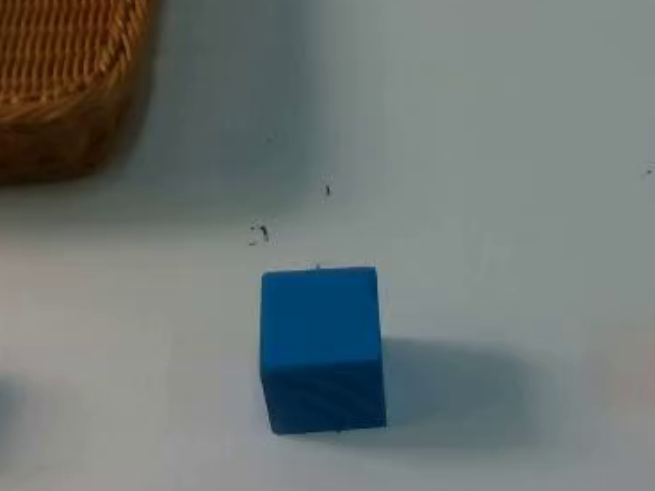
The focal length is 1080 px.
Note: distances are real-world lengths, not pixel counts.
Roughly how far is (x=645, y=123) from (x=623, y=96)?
2.5 centimetres

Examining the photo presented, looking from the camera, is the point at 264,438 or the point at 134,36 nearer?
the point at 264,438

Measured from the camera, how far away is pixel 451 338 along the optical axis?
495mm

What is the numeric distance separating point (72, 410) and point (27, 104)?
14.7cm

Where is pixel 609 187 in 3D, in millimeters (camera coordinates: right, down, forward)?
(146, -30, 553)

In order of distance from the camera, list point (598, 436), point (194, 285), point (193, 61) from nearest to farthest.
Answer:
point (598, 436), point (194, 285), point (193, 61)

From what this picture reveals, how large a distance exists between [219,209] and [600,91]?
8.78 inches

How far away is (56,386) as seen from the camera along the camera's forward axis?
496mm

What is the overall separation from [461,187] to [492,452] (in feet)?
0.533

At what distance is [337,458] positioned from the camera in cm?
45.6

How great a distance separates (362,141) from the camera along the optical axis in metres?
0.593

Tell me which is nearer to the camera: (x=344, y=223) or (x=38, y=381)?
(x=38, y=381)

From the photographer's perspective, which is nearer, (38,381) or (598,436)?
(598,436)

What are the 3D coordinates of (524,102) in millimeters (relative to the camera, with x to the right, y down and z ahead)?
(110, -80, 604)

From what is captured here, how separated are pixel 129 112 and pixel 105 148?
0.159 ft

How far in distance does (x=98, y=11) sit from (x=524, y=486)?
40.9 cm

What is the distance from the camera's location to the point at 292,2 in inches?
27.04

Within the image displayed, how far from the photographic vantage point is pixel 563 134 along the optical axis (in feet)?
1.914

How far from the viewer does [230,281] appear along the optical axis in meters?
0.531

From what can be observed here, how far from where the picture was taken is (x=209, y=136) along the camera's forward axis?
606 millimetres

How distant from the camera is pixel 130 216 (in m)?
0.568

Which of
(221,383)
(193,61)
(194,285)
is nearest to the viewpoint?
(221,383)

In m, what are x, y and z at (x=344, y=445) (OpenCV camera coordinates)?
(0.007, 0.086, 0.460)
